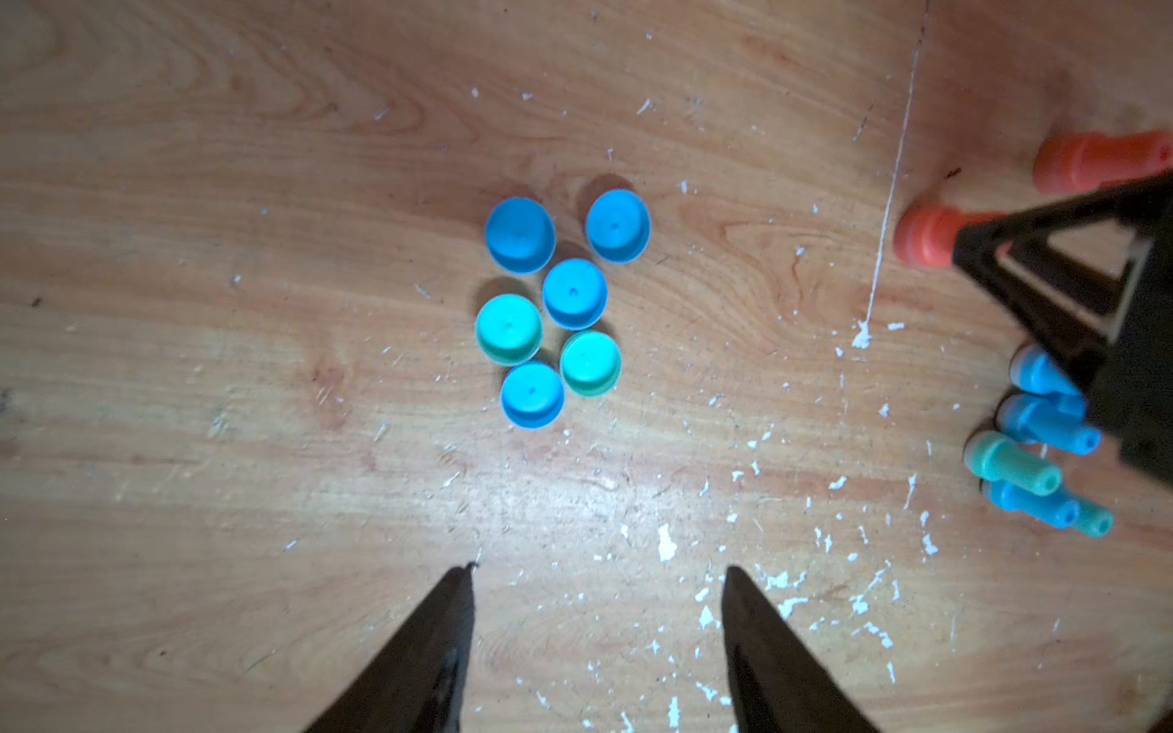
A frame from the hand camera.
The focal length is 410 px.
> Hey, how wide's the blue cap at (519, 230)?
0.026 m
